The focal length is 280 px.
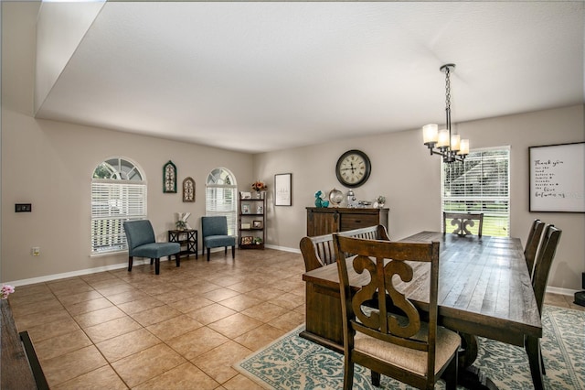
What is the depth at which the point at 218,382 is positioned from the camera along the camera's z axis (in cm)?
192

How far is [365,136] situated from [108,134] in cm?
469

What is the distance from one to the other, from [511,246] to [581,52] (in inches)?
69.3

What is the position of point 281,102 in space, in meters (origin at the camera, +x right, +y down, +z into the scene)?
(-0.13, -1.16, 3.48)

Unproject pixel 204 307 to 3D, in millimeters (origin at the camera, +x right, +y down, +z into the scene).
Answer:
(-1025, 1301, 3236)

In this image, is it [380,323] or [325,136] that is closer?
[380,323]

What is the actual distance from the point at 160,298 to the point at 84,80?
260 cm

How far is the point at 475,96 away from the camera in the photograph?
330 cm

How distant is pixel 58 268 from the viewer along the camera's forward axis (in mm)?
4371

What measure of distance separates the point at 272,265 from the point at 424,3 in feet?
14.5

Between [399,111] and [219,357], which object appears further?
[399,111]

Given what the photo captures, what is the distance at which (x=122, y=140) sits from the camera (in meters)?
5.07

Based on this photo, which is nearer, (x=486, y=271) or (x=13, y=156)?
(x=486, y=271)

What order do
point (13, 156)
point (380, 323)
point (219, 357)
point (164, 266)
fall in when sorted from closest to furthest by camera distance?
point (380, 323)
point (219, 357)
point (13, 156)
point (164, 266)

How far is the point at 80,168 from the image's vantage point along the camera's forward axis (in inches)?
181

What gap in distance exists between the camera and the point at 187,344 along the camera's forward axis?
2.41 metres

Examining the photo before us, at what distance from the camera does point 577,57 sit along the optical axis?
2.39m

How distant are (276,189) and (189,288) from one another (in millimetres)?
3565

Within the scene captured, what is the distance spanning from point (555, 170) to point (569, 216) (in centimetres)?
62

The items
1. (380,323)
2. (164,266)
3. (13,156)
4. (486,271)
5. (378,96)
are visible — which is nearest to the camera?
(380,323)

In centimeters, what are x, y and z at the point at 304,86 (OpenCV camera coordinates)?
(13, -117, 301)

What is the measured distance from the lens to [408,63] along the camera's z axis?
250 centimetres

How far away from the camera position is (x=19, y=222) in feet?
13.2
